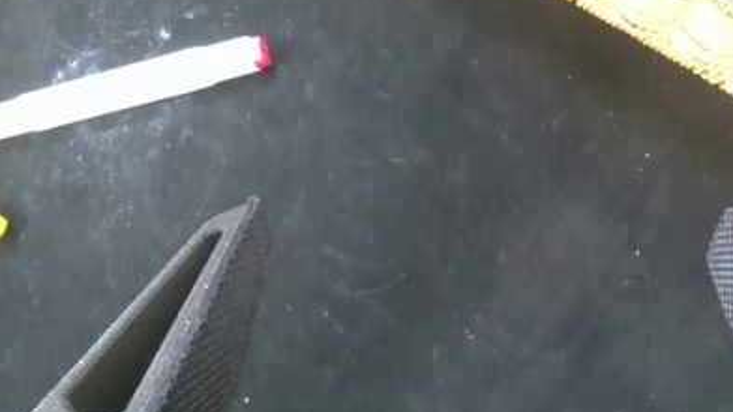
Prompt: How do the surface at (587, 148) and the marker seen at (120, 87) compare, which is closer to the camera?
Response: The surface at (587, 148)

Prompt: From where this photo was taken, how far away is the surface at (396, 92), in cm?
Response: Roughly 27.3 cm

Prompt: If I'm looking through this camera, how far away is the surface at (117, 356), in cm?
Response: Roughly 9.1 cm

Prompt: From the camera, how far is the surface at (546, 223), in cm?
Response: Roughly 24.7 cm

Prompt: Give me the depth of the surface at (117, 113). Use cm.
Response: Roughly 31.3 cm

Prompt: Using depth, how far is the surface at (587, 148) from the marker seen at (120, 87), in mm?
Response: Roughly 217 mm

